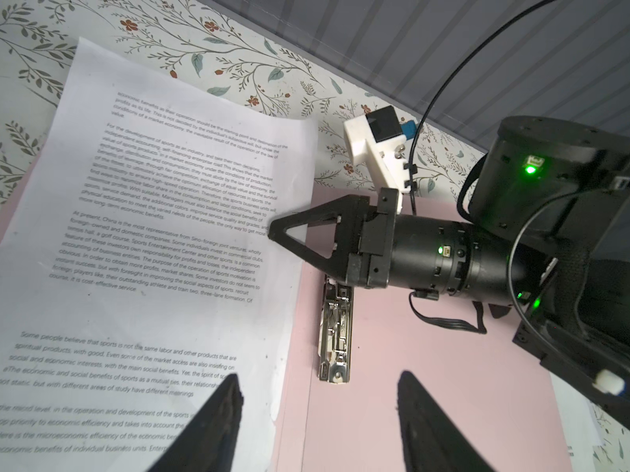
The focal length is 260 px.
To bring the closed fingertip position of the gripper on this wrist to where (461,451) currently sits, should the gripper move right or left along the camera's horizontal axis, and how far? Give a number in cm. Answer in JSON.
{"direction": "right", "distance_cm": 3.4}

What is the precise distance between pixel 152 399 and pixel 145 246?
110mm

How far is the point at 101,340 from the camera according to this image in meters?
0.192

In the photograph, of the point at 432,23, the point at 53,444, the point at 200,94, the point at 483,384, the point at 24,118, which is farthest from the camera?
the point at 432,23

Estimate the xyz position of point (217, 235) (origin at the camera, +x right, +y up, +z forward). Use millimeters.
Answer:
(-92, 0, 253)

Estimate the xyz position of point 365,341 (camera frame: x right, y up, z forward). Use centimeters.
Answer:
(5.3, -10.4, 28.0)

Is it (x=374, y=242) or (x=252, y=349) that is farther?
(x=252, y=349)

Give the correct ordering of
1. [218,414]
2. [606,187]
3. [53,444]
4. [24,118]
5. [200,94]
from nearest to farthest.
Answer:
[218,414] < [606,187] < [53,444] < [24,118] < [200,94]

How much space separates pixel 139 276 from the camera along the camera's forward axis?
0.215 metres

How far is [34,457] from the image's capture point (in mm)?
161

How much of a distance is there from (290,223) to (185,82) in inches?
8.04

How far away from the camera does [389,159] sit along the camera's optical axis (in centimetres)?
22.9

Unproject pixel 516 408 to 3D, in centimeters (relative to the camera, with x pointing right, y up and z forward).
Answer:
(26.3, -21.0, 34.1)

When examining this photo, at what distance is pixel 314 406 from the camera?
23.7 centimetres

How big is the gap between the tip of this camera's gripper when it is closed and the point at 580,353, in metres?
0.157

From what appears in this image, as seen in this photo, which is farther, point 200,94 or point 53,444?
point 200,94

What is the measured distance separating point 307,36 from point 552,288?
44.9cm

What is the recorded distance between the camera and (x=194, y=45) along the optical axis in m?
0.318

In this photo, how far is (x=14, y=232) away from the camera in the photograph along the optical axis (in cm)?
19.2

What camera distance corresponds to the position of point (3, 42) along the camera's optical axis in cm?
23.1

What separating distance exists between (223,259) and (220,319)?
1.96 inches

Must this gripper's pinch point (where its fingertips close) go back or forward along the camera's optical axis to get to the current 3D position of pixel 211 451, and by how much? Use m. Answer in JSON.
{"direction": "back", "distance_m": 0.024}

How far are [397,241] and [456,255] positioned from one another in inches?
1.65

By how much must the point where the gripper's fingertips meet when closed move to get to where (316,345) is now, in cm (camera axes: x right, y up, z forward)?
(0.1, -4.8, 16.2)

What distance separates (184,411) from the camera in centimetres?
19.8

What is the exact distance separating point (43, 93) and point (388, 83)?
0.468m

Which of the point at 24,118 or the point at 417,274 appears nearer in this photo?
the point at 417,274
